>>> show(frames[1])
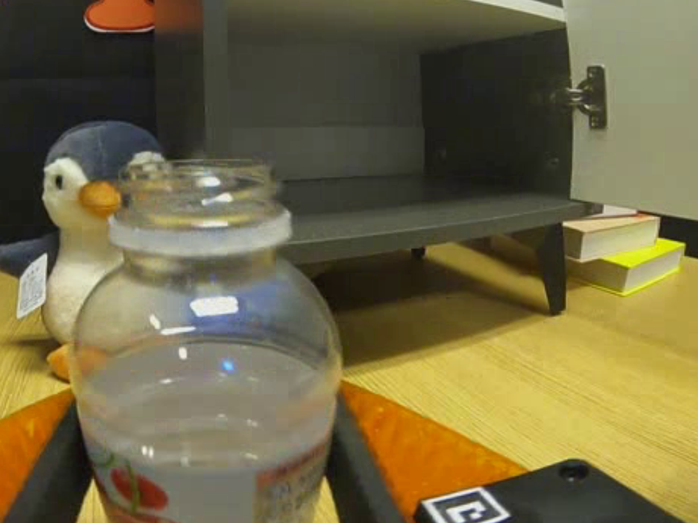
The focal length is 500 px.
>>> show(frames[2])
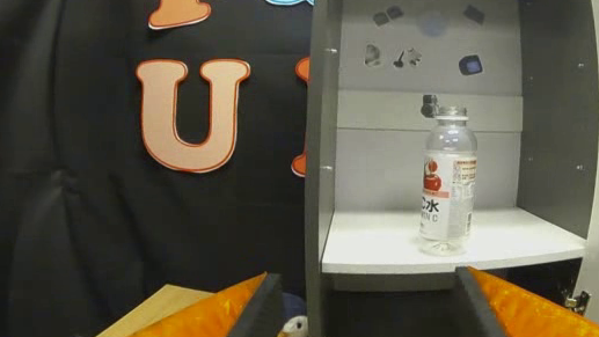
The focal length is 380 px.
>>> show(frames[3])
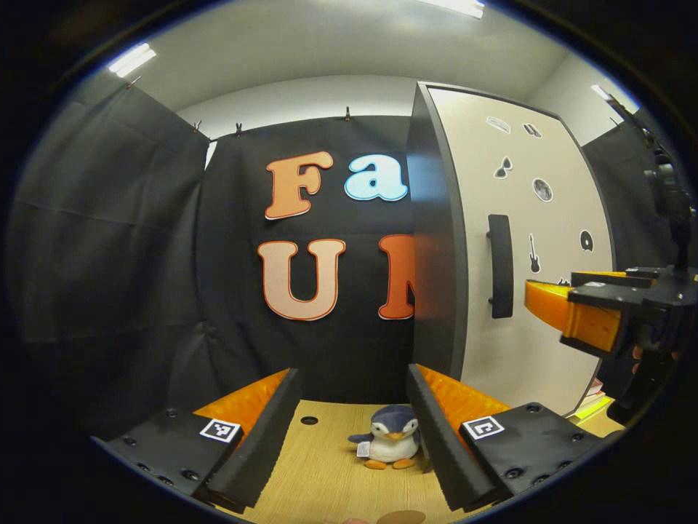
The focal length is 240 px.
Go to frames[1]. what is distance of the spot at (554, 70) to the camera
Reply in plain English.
Its depth is about 41.4 cm.

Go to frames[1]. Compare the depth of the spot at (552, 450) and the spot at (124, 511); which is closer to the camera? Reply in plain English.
The closer one is the spot at (124, 511).

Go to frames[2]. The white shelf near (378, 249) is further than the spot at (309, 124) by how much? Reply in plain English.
About 8.1 cm.

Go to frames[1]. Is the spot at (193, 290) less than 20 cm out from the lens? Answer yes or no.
yes

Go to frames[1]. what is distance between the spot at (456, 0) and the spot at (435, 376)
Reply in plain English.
Straight line: 32.8 cm.

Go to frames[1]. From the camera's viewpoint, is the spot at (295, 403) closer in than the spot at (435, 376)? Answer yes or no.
yes

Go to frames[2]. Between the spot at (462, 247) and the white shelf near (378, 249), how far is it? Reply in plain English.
~10.3 cm

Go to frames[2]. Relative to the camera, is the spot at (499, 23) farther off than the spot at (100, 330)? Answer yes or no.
no

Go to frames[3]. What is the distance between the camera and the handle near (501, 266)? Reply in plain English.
The camera is 23.1 cm from the handle near (501, 266).

